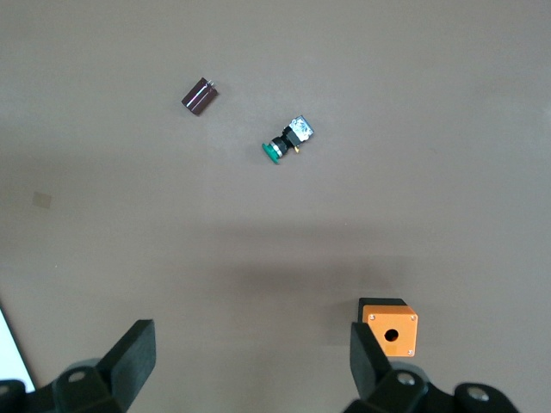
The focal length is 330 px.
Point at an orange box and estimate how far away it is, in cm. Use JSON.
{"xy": [389, 328], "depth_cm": 52.2}
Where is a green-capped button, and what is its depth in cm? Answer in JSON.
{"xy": [287, 142], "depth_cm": 52.1}
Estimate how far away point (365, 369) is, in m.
0.12
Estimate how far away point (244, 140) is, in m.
0.54
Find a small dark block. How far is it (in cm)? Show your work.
Pixel: (199, 95)
Edges: (188, 109), (211, 83)
Size in the image = √((211 − 188)² + (109 − 83)²) = 35 px
True size ≈ 5.4 cm
Depth = focal length × true size / size in the image = 330 × 5.4 / 35 = 50.9 cm
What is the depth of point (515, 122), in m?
0.53
